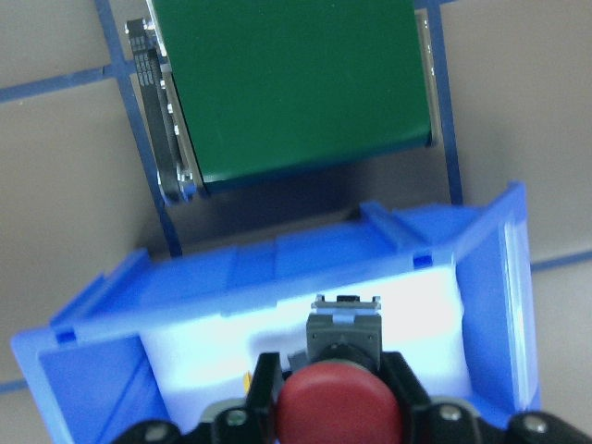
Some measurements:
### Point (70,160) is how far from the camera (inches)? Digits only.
13.2

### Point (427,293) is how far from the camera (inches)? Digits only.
13.7

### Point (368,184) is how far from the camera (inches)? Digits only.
13.8

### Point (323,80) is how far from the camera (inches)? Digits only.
10.3

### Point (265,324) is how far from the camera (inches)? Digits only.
13.7

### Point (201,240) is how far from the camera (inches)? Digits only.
14.0

